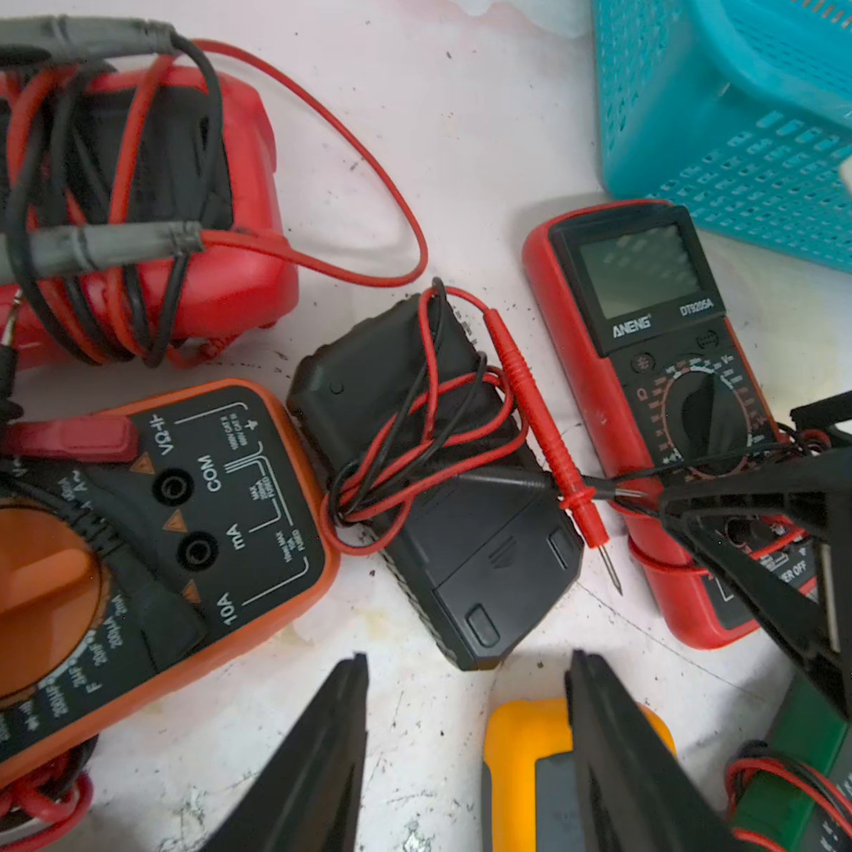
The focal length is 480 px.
If a printed copy of the photo were rotated by 180 degrees twice, where would the basket at pixel (747, 93) be, left or right?
right
To place a caption next to the orange multimeter at pixel (212, 504) inside the gap between the orange multimeter at pixel (212, 504) and the gripper, should it sit to the right or left of the orange multimeter at pixel (212, 504)?
right
The basket at pixel (747, 93) would end up on which side, left or right, if the picture were turned through 180°?
left
